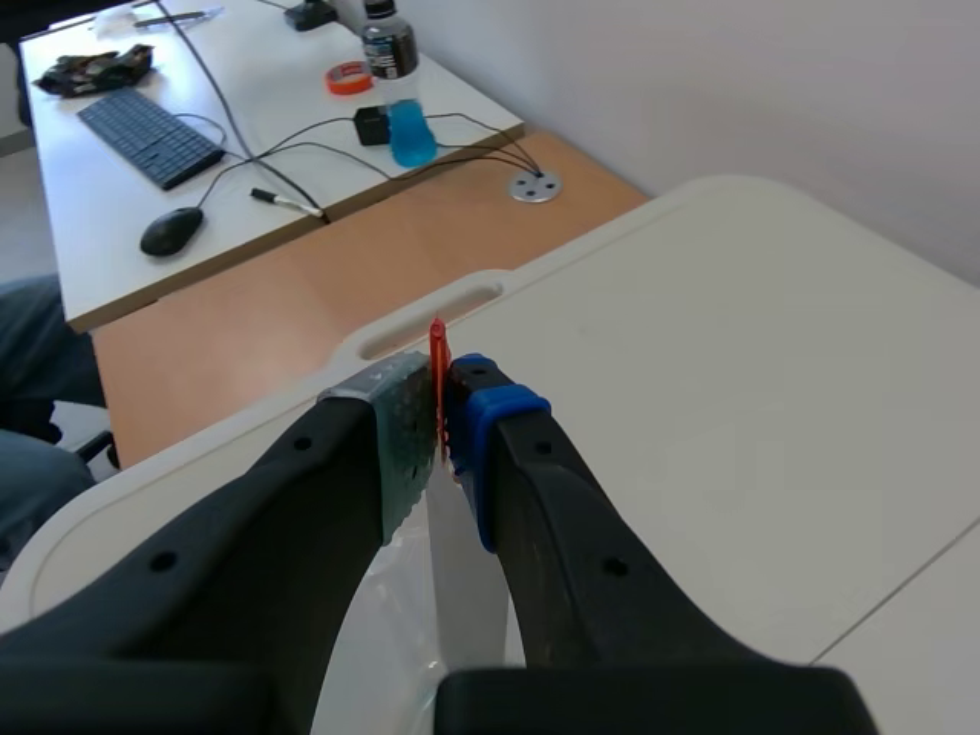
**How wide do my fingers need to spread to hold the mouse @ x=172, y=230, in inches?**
2.1in or so.

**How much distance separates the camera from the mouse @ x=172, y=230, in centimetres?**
It's about 81.6cm away.

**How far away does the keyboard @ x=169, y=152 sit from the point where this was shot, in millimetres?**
Depth: 973mm.

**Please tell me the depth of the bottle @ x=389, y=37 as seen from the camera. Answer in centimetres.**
Its depth is about 74.9cm.

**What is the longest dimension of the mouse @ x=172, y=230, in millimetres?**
close to 93mm

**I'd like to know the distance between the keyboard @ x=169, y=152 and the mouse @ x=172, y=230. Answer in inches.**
Estimated: 9.7in.

